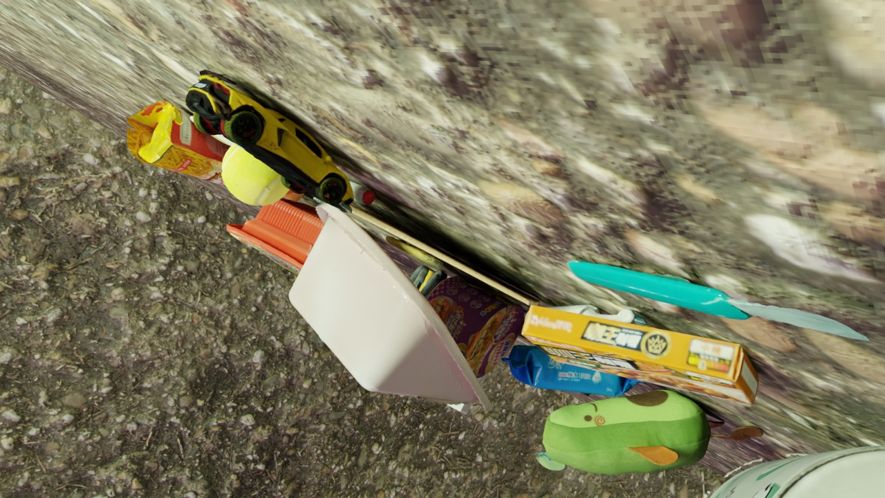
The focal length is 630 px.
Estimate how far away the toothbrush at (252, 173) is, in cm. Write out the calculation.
Edges: (211, 137), (297, 197)
Physical size parallel to the image plane ≈ 11.9 cm
Apparent size = √((297 − 211)² + (197 − 137)²) = 105 px
Depth = focal length × physical size / apparent size = 630 × 11.9 / 105 = 71.4 cm
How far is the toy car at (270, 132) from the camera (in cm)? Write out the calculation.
Edges: (191, 86), (353, 198)
Physical size parallel to the image plane ≈ 15.2 cm
Apparent size = √((353 − 191)² + (198 − 86)²) = 197 px
Depth = focal length × physical size / apparent size = 630 × 15.2 / 197 = 48.6 cm
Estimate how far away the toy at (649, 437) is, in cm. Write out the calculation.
Edges: (539, 464), (755, 426)
Physical size parallel to the image plane ≈ 26.0 cm
Apparent size = √((755 − 539)² + (464 − 426)²) = 219 px
Depth = focal length × physical size / apparent size = 630 × 26.0 / 219 = 74.8 cm
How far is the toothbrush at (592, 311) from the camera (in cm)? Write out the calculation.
Edges: (550, 308), (644, 320)
Physical size parallel to the image plane ≈ 8.3 cm
Apparent size = √((644 − 550)² + (320 − 308)²) = 95 px
Depth = focal length × physical size / apparent size = 630 × 8.3 / 95 = 55.0 cm
